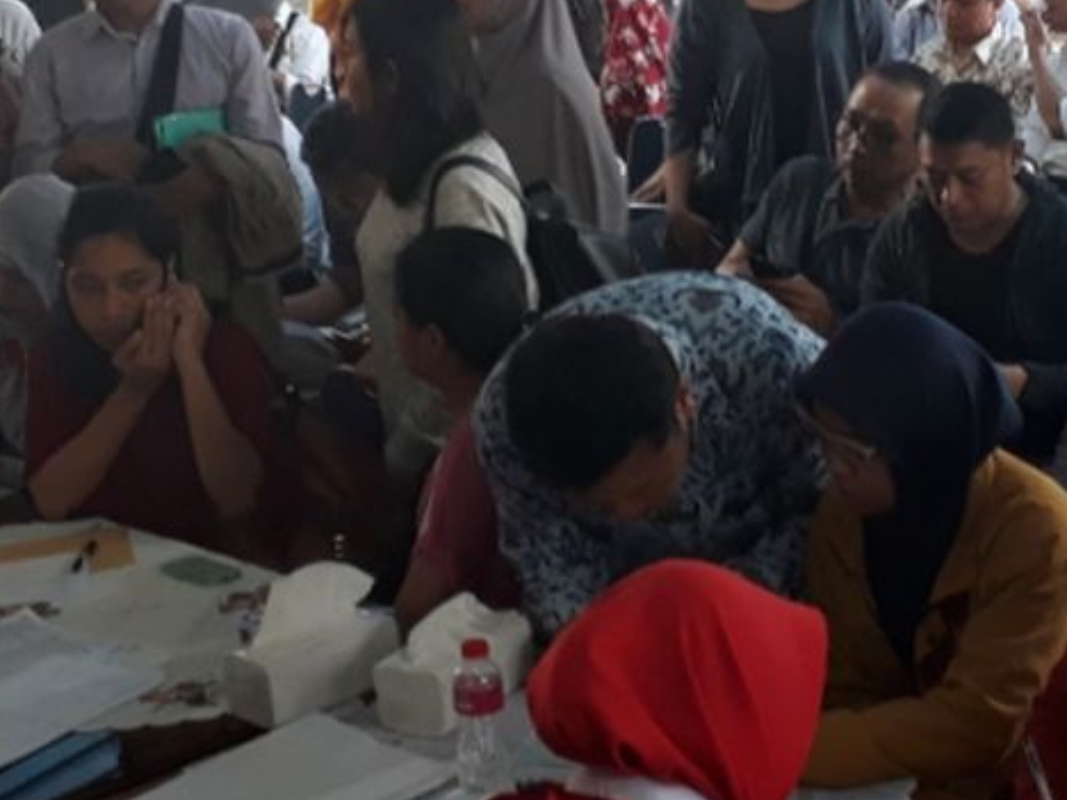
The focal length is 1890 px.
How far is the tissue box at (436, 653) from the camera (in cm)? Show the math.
Opposite edges: (374, 711), (527, 621)
Physical size ≈ 22.9 cm
Apparent size = √((527 − 374)² + (711 − 621)²) = 178 px
Depth = focal length × physical size / apparent size = 1890 × 22.9 / 178 = 243.2 cm
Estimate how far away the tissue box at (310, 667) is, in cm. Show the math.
Opposite edges: (225, 694), (397, 643)
Physical size ≈ 24.0 cm
Apparent size = √((397 − 225)² + (694 − 643)²) = 179 px
Depth = focal length × physical size / apparent size = 1890 × 24.0 / 179 = 253.4 cm
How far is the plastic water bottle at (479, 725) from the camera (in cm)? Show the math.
Opposite edges: (477, 636), (480, 795)
Physical size ≈ 20.0 cm
Apparent size = √((480 − 477)² + (795 − 636)²) = 159 px
Depth = focal length × physical size / apparent size = 1890 × 20.0 / 159 = 237.7 cm
